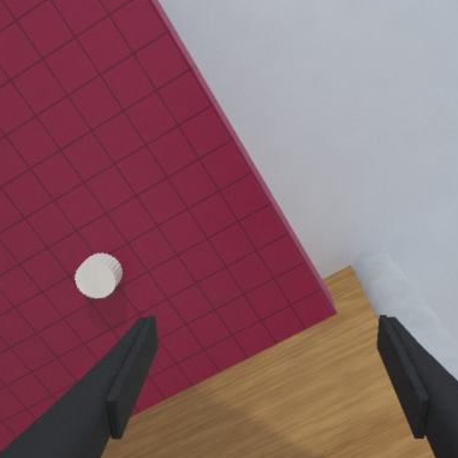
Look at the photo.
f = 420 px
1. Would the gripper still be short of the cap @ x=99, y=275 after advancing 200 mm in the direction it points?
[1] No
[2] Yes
[1] No
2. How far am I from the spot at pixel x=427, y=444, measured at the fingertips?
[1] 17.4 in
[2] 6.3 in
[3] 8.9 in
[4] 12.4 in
[1] 17.4 in
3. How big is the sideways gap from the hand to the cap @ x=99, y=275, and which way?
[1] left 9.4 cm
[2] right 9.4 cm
[1] left 9.4 cm
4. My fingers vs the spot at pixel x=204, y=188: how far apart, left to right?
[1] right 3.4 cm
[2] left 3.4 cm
[2] left 3.4 cm
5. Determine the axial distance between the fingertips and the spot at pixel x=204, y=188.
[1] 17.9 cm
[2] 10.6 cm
[2] 10.6 cm
